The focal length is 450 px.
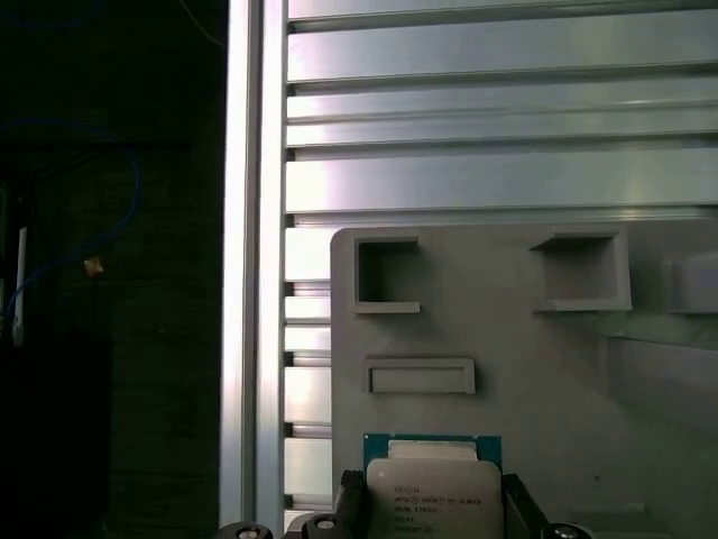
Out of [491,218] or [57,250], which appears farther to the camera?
[57,250]

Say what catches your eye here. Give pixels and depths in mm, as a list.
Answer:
- grey fixture plate (505, 338): 232 mm
- cpu (432, 494): 121 mm

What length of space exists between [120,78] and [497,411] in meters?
1.25

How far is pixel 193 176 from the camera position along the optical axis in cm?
106.6

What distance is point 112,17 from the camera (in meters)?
1.14

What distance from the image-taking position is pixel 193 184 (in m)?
1.06

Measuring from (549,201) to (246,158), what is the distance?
173mm

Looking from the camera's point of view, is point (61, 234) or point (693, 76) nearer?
point (693, 76)

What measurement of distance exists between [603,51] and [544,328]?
0.519 feet

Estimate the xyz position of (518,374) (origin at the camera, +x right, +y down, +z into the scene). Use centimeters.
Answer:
(8.4, 5.2, 23.0)

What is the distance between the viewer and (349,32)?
0.26 meters

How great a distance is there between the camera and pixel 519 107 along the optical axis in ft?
0.81

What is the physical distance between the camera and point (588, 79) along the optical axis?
246 millimetres

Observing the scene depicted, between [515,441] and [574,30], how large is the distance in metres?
0.23

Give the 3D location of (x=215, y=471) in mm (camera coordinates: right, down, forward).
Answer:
(-324, 447, 1002)

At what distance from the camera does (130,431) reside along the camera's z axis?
1.02 metres

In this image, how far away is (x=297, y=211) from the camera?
9.99 inches
